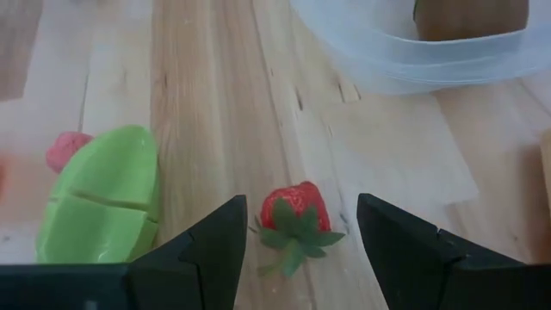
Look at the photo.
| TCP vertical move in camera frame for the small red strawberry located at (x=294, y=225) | down |
